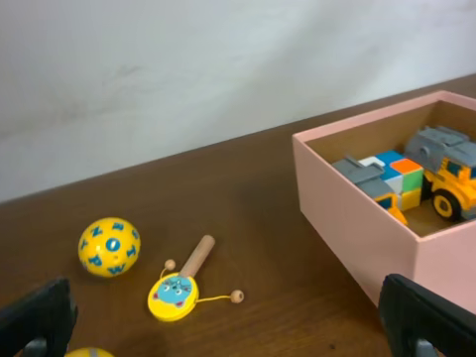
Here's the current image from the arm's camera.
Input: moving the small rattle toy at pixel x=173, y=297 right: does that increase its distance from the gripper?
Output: no
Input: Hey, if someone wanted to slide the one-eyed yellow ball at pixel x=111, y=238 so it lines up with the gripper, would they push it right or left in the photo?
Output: right
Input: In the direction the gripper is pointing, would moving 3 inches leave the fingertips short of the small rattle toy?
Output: yes
